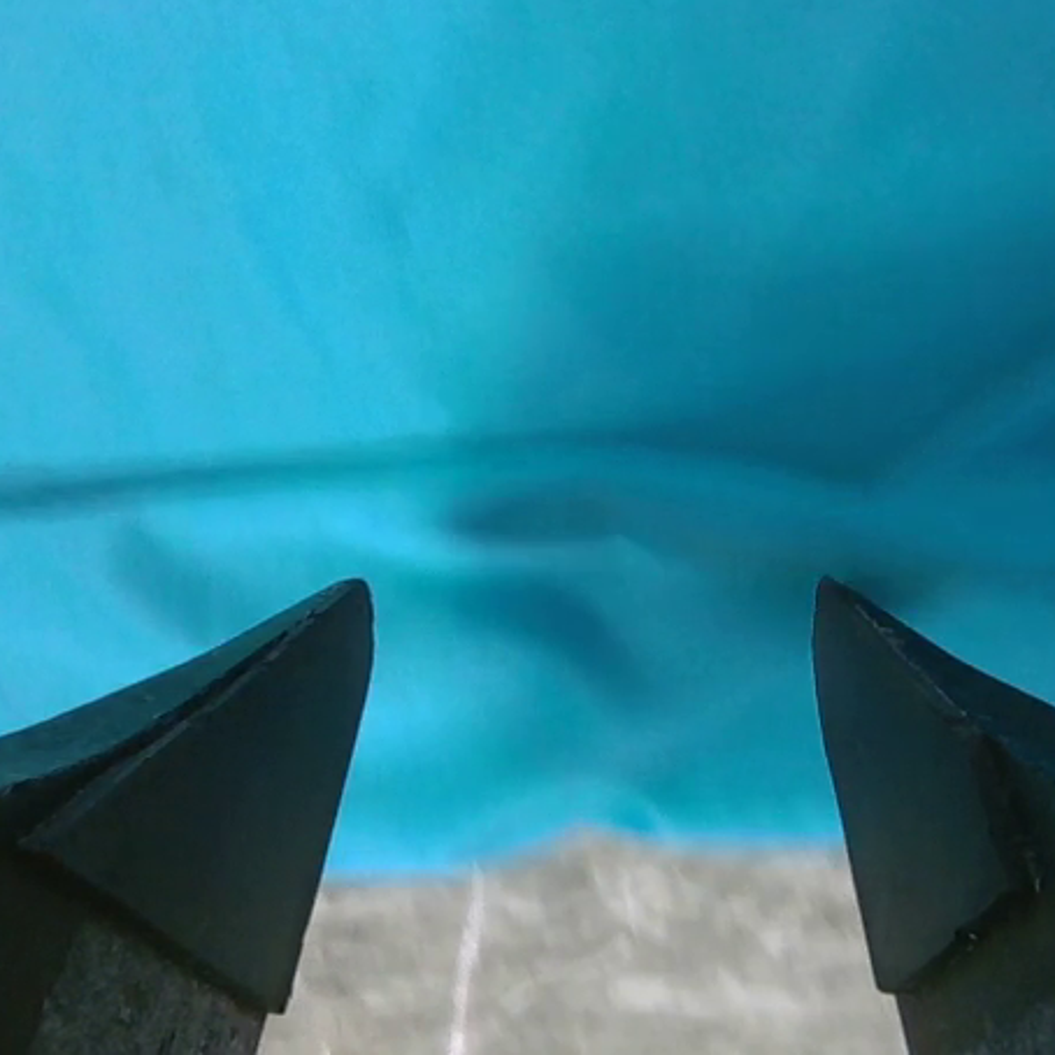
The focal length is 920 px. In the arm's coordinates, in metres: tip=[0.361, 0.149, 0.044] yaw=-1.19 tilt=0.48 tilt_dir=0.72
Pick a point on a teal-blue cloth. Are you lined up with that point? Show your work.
Teal-blue cloth: at (589, 293)
Where the gripper would land: (619, 531)
Offset right in the picture: about -0.005 m
Offset up in the picture: about 0.045 m
Picture right, in the arm's axes = (cos(yaw), sin(yaw)) = (cos(-1.19), sin(-1.19)) = (0.372, -0.928)
Picture up, in the arm's axes = (-sin(yaw), cos(yaw)) = (0.928, 0.372)
Move = offset right * picture right + offset up * picture up = -0.005 * (0.372, -0.928) + 0.045 * (0.928, 0.372) = (0.040, 0.021) m
Goal = tip + move = (0.361, 0.149) + (0.040, 0.021) = (0.401, 0.170) m
Length of the move = sqrt(0.040^2 + 0.021^2) = 0.045 m
Lined up (within 0.02 m)? 0.045 >= 0.02, so no
